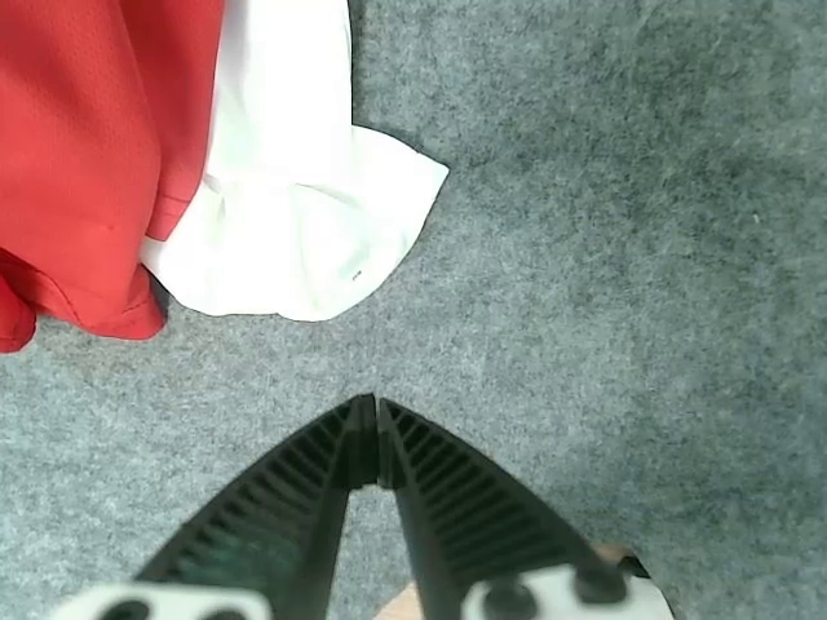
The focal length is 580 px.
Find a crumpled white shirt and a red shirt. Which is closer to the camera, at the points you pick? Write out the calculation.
Crumpled white shirt: pixel (291, 207), depth ≈ 20.0 cm
Red shirt: pixel (91, 142), depth ≈ 15.2 cm
Compare the depths: 15.2 < 20.0
Closer to the camera: red shirt
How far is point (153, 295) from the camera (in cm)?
22.4
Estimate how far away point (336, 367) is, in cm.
23.2
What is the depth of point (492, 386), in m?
0.230
